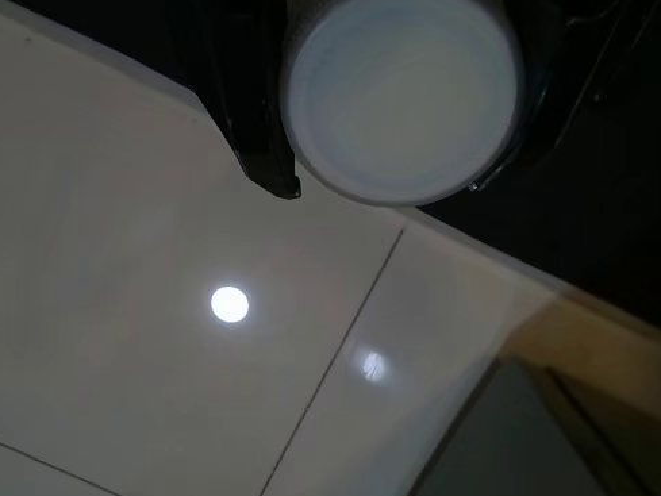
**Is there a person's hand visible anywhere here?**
No, no hand is visible.

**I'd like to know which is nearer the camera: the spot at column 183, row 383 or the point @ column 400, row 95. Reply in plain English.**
Comparing the spot at column 183, row 383 and the point @ column 400, row 95, the smaller distance from the camera belongs to the point @ column 400, row 95.

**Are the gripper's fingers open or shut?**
They are spread open, with a round whitish object between them.

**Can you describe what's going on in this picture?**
Black gripper fingers sit on either side of a round, whitish object at the top of the view. Below is a glossy, pale tiled surface with dark seams and two bright spots of reflected light. A dark area fills the upper right, and a grey angular shape sits beside a brownish patch at the lower right.

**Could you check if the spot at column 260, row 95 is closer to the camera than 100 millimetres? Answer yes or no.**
Yes

